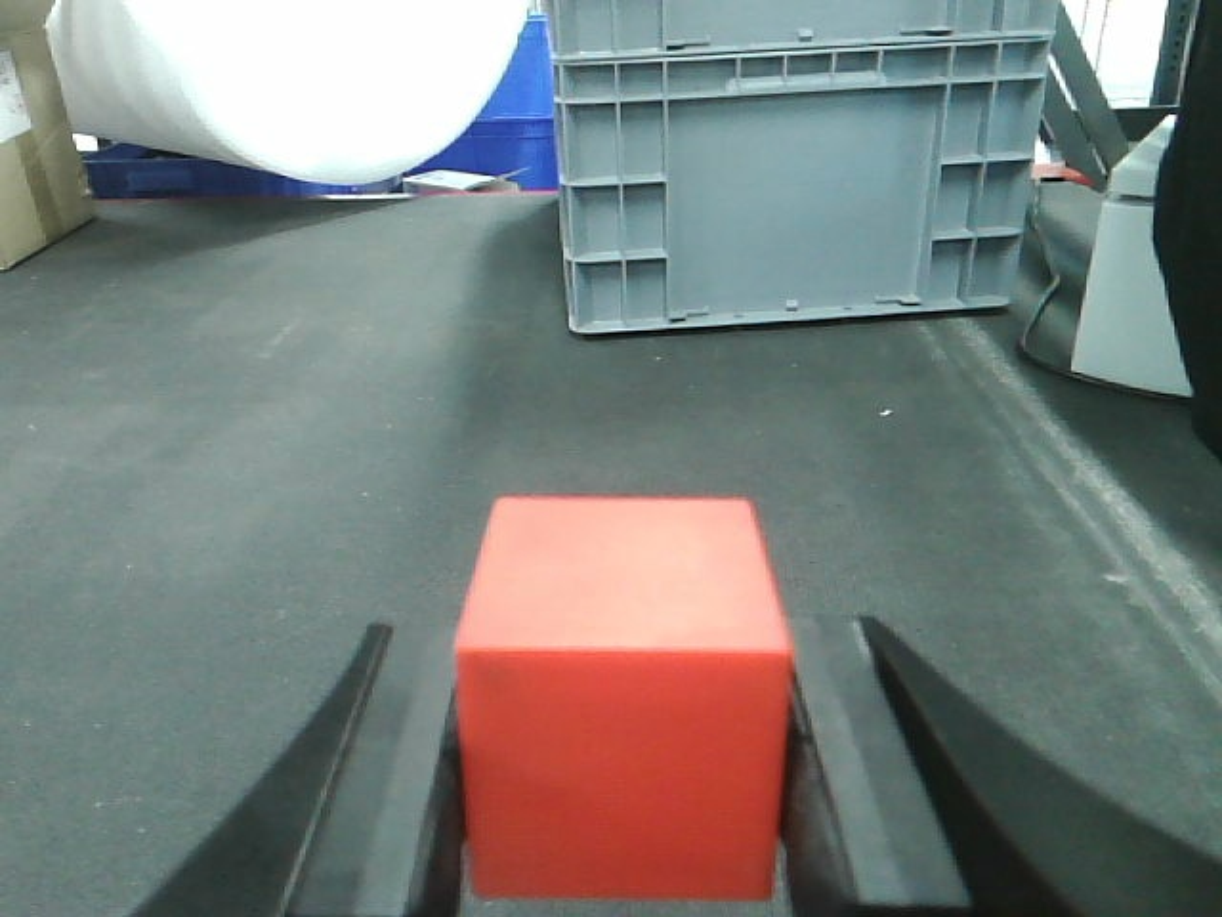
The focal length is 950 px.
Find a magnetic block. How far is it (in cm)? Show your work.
Position in the image: (625, 650)
Edges: (459, 698), (789, 698)
Size in the image = 789 - 459 = 330 px
Actual size ≈ 3.2 cm
Depth = focal length * actual size / size in the image = 950 * 3.2 / 330 = 9.2 cm
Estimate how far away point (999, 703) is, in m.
0.420
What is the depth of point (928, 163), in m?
0.796
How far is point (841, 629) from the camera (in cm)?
11.1
